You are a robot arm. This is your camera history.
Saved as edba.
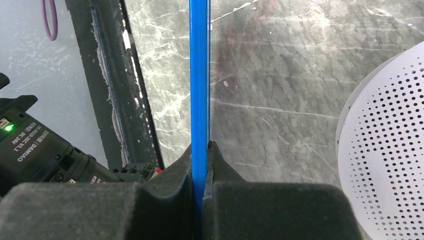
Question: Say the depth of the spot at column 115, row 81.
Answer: approx. 38.7 centimeters

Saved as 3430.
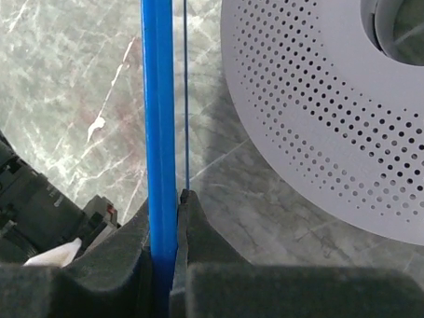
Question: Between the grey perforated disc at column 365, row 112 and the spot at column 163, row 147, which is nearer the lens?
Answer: the spot at column 163, row 147

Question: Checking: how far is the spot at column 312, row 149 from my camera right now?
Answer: approx. 19.4 centimeters

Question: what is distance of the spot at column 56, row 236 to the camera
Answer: approx. 23.2 centimeters

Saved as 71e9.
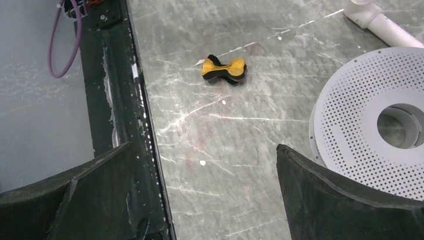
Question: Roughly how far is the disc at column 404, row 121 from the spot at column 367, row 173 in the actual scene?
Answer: approx. 11.0 centimeters

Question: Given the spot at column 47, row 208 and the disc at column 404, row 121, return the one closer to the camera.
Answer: the spot at column 47, row 208

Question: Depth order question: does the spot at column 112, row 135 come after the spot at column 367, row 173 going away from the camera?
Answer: yes

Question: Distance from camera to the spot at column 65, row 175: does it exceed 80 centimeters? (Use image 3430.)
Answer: no

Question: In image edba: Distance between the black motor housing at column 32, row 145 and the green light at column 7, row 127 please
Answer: approx. 1.8 centimeters

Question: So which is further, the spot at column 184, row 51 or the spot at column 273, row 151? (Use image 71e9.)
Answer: the spot at column 184, row 51

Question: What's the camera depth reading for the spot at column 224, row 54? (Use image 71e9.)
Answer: approx. 44.2 centimeters

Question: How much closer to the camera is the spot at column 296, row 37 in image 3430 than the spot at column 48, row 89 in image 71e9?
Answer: 33.6 centimeters

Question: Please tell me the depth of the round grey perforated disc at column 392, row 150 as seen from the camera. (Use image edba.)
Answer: approx. 17.4 centimeters

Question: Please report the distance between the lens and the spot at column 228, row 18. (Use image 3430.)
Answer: approx. 21.3 centimeters

